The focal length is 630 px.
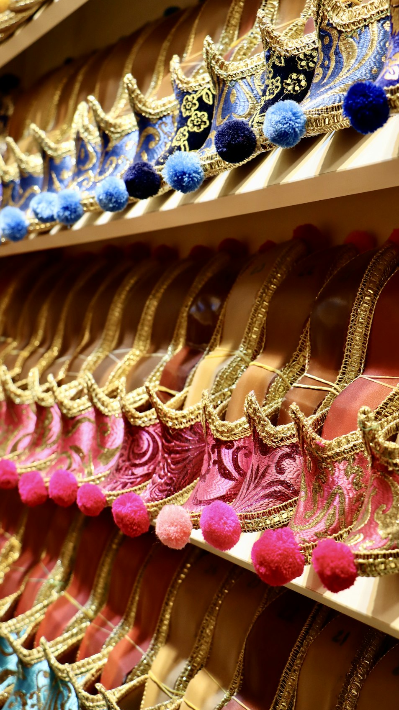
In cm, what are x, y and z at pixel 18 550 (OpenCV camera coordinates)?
(-37, 40, 128)

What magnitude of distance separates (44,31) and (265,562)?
1019mm

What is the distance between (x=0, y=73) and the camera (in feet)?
5.34

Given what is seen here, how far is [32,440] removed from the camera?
1104 mm

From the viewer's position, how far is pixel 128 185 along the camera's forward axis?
32.7 inches

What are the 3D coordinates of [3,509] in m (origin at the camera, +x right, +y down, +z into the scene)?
(-0.43, 0.34, 1.37)

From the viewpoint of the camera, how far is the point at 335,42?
24.0 inches

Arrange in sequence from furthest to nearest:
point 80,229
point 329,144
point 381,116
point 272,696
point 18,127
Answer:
point 18,127 → point 80,229 → point 272,696 → point 329,144 → point 381,116

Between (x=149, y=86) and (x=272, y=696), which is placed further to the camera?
(x=149, y=86)

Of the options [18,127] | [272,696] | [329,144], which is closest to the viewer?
[329,144]

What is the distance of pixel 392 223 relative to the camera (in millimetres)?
855

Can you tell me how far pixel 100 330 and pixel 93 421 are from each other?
0.83 ft

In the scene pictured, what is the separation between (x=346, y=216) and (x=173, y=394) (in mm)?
359

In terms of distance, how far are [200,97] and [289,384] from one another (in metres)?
0.38

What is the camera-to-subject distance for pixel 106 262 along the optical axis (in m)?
1.31

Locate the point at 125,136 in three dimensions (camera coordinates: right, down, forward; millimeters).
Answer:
(-113, -336, 972)

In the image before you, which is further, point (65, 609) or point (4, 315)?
point (4, 315)

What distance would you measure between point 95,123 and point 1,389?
0.53m

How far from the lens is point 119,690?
88cm

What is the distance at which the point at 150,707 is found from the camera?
0.86m

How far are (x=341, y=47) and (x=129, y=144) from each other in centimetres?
43

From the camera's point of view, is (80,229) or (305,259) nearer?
(305,259)

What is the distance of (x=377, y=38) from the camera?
59cm
